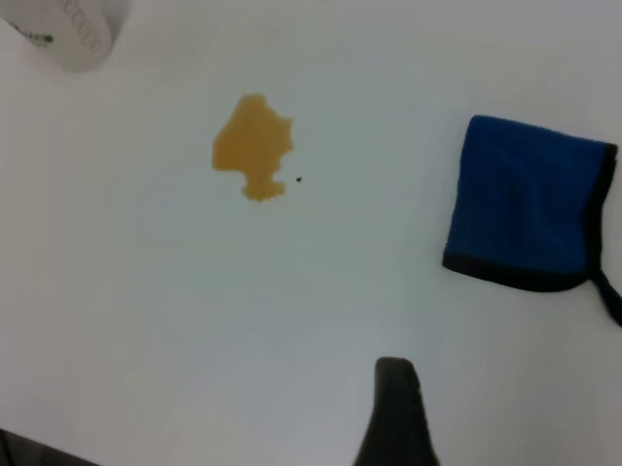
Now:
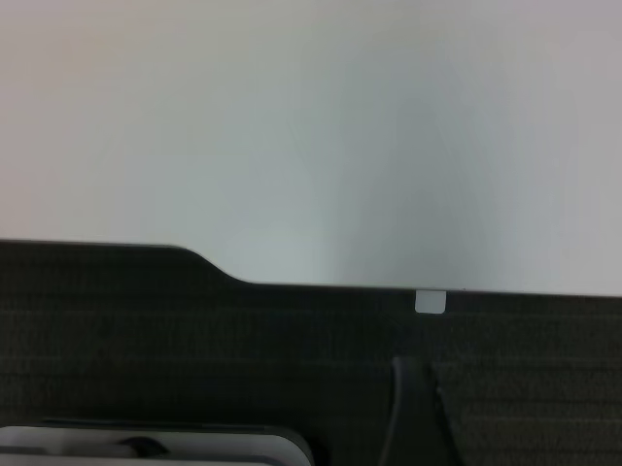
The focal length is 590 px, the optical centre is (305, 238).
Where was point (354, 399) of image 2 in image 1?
out of view
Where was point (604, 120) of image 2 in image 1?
out of view
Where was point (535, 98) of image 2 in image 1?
out of view
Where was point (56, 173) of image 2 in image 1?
[185, 406]
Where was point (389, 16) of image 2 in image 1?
[566, 326]
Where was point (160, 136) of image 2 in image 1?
[296, 394]
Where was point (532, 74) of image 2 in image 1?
out of view
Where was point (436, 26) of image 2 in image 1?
[619, 350]
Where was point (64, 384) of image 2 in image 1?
out of view
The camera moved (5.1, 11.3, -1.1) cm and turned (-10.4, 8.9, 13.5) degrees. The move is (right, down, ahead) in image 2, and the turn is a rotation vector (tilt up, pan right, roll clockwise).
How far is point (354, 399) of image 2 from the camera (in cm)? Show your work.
Match in image 1: out of view, so can't triangulate
Estimated depth ≈ 88.3 cm
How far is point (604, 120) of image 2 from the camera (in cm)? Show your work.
Match in image 1: out of view, so can't triangulate
Estimated depth ≈ 42.9 cm
